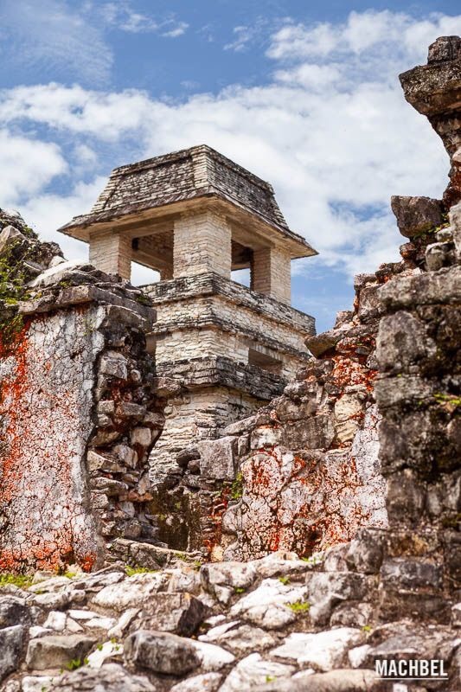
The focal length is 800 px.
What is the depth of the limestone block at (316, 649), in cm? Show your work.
Opposite edges: (269, 653), (363, 641)
Physical span: about 37.9 cm
Span in pixels = sqrt((363 - 269)^2 + (653 - 641)^2) = 95 px
Depth = focal length * physical span / span in pixels = 800 * 37.9 / 95 = 319.2 cm
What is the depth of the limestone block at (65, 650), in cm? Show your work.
Opposite edges: (27, 646), (95, 642)
Physical span: about 31.5 cm
Span in pixels = sqrt((95 - 27)^2 + (646 - 642)^2) = 68 px
Depth = focal length * physical span / span in pixels = 800 * 31.5 / 68 = 370.6 cm
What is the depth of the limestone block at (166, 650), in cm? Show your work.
Opposite edges: (123, 647), (198, 659)
Physical span: about 31.5 cm
Span in pixels = sqrt((198 - 123)^2 + (659 - 647)^2) = 76 px
Depth = focal length * physical span / span in pixels = 800 * 31.5 / 76 = 331.6 cm
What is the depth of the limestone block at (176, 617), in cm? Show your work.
Opposite edges: (142, 607), (206, 617)
Physical span: about 29.3 cm
Span in pixels = sqrt((206 - 142)^2 + (617 - 607)^2) = 65 px
Depth = focal length * physical span / span in pixels = 800 * 29.3 / 65 = 360.6 cm
